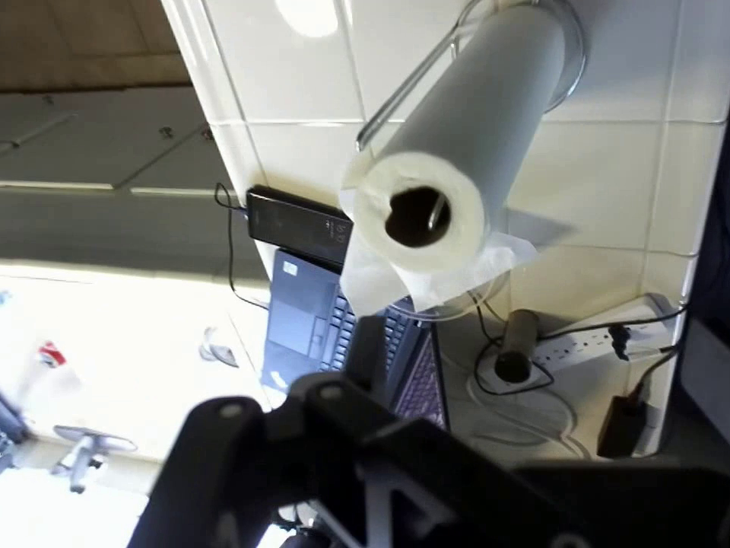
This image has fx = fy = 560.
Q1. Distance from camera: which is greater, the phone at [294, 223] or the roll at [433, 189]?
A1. phone

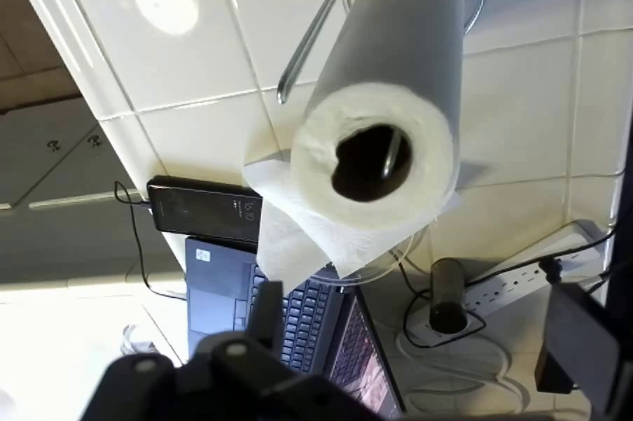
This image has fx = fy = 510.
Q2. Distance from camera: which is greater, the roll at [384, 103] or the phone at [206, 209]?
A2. phone

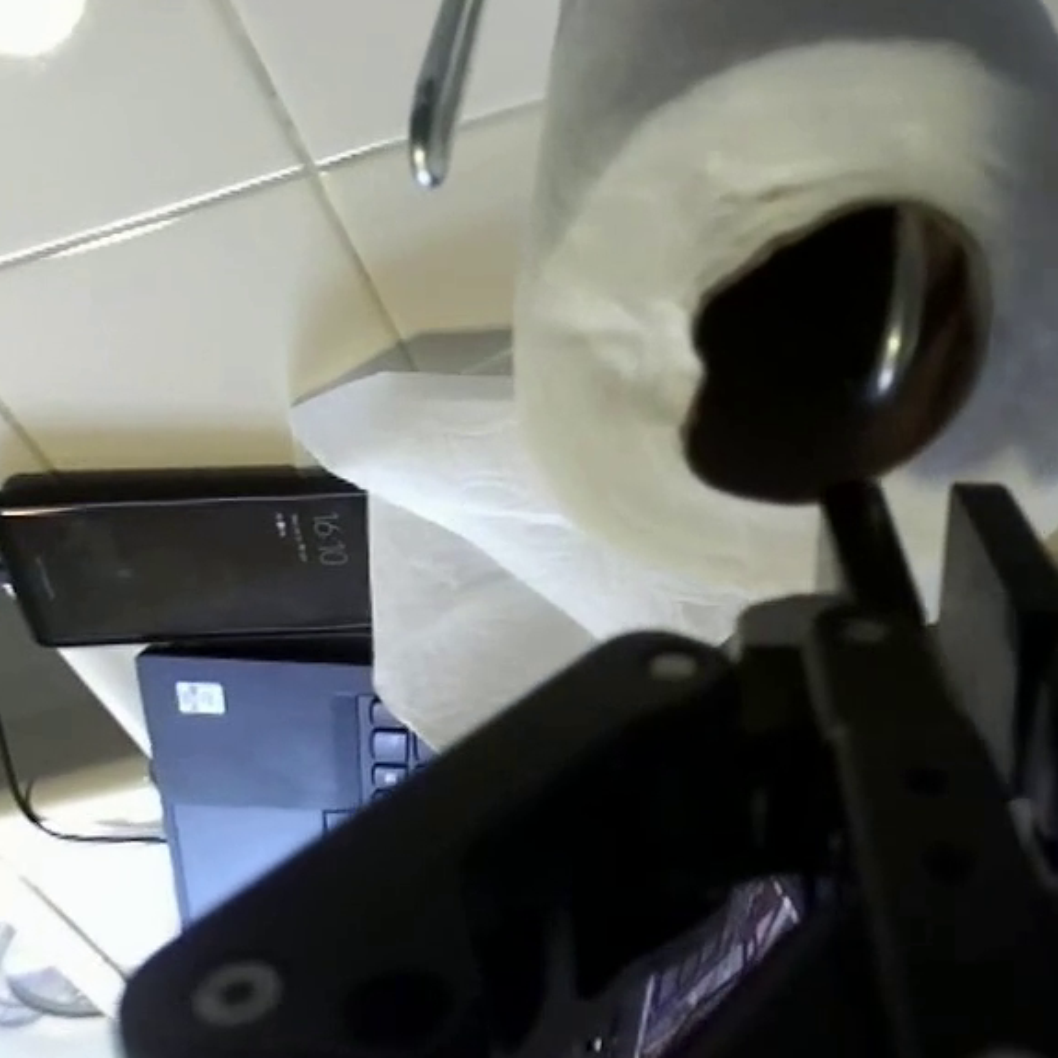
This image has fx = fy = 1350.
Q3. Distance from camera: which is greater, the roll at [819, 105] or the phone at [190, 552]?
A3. phone

